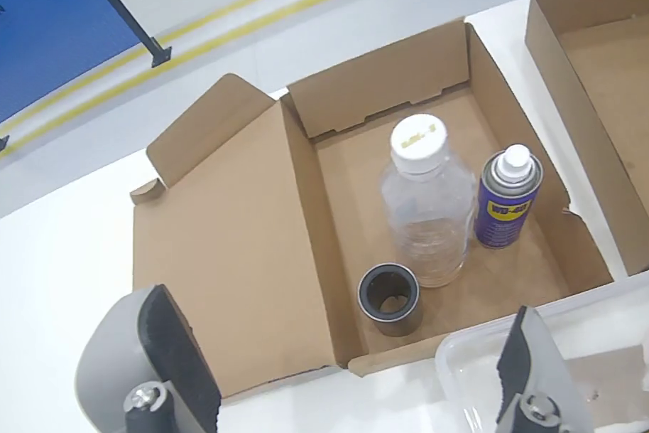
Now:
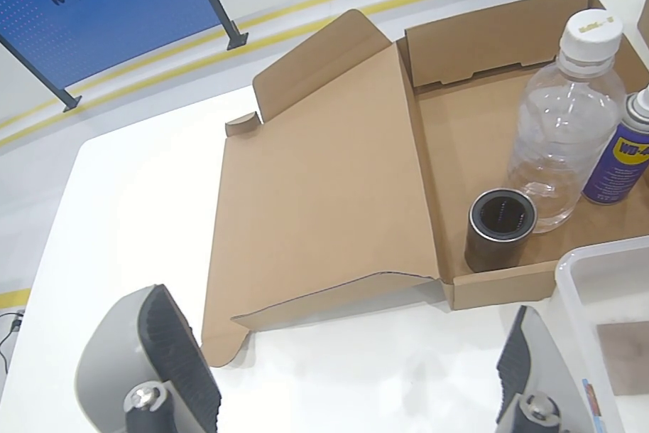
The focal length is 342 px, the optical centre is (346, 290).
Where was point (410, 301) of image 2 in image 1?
[325, 369]
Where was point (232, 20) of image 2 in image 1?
[152, 37]
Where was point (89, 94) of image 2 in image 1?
[17, 133]
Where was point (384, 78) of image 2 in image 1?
[271, 140]
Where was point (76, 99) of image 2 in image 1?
[3, 139]
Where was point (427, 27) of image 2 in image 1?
[309, 81]
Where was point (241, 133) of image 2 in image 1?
[147, 200]
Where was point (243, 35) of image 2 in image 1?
[167, 49]
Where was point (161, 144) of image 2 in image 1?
[72, 218]
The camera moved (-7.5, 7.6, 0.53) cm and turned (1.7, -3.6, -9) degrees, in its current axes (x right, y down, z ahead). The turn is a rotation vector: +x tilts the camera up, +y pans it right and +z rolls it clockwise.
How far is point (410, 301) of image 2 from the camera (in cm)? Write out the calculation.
Same point in image 1: (325, 369)
Lens distortion: small
Corrected for the turn = (325, 369) rotated by (-1.7, 3.6, 9) degrees = (333, 377)
Shift in x = 333 - 410 = -77 px
Pixels from centre = 333 - 346 = -13 px
Depth = (focal length * move right - pixels from centre * move ahead) / shift = (342 * (-7.5) - (-13) * 0.53) / (-77) = (-2565 - (-6.89)) / (-77) = -2558.11 / (-77) = 33.2 cm
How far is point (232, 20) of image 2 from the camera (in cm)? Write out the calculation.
Same point in image 1: (152, 37)
Lens distortion: too large to triangulate
Depth ≈ 213.5 cm
